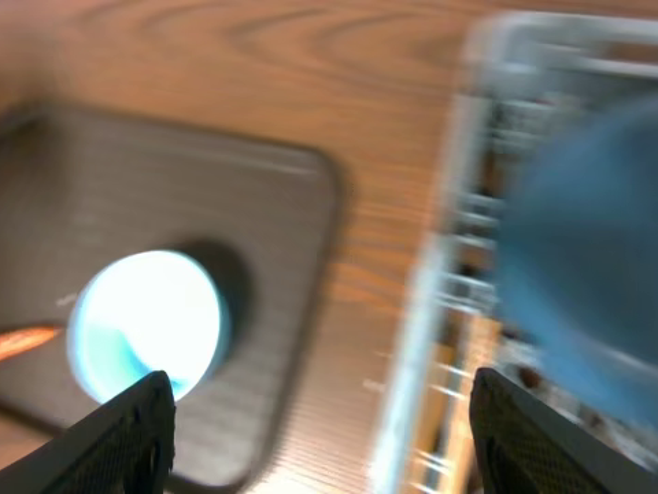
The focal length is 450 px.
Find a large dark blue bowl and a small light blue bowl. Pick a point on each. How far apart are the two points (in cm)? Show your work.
Large dark blue bowl: at (625, 266), depth ≈ 23.2 cm
Small light blue bowl: at (150, 313), depth ≈ 37.9 cm
Difference across the image ≈ 30.7 cm
Depth difference = 37.9 - 23.2 = 14.7 cm
Distance = √(difference across the image² + depth difference²) = √(30.7² + 14.7²) = 34.0 cm
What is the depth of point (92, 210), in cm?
43.5
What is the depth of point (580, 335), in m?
0.23
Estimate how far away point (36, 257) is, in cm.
43.4
